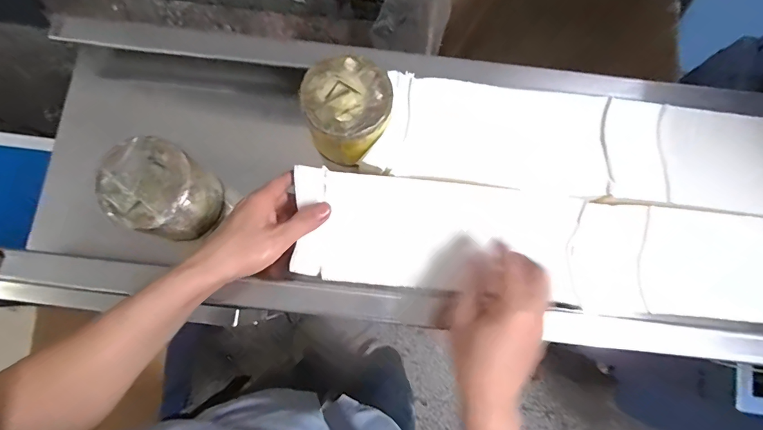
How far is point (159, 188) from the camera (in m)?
0.40
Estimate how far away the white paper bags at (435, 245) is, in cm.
43.3
